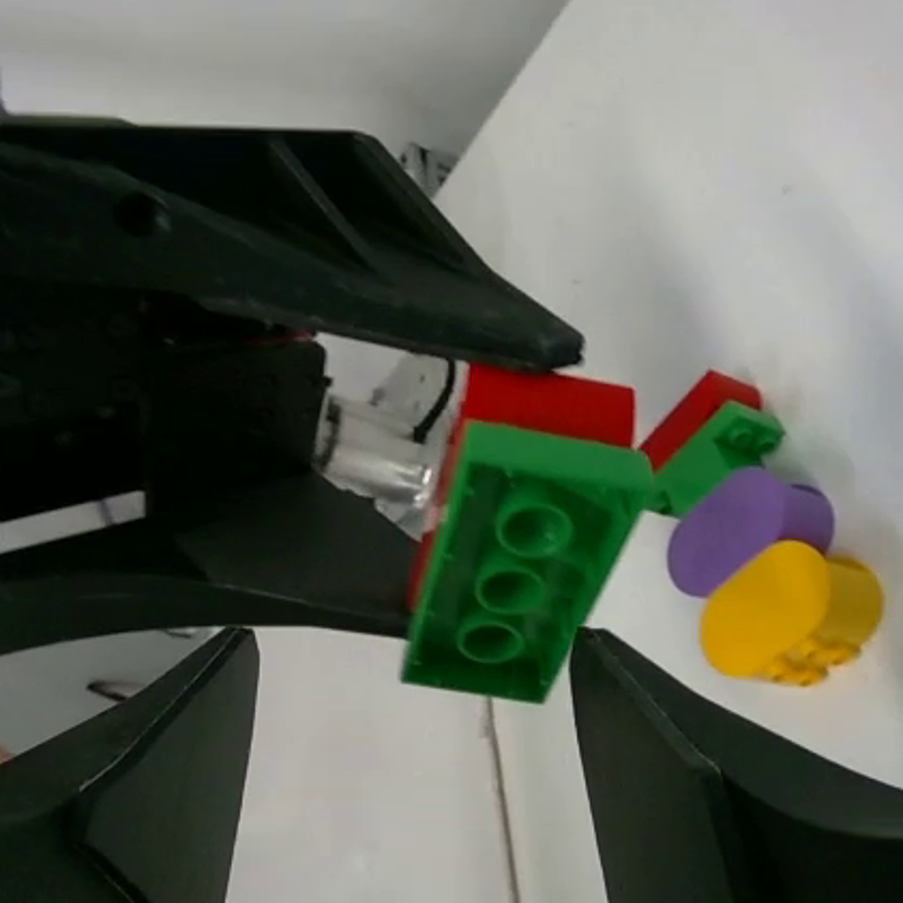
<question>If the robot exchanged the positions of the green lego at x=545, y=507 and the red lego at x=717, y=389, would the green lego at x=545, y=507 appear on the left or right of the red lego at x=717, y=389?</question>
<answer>Right</answer>
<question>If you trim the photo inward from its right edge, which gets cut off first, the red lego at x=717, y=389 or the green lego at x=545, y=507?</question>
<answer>The red lego</answer>
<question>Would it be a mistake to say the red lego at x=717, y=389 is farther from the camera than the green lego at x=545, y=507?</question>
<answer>No</answer>
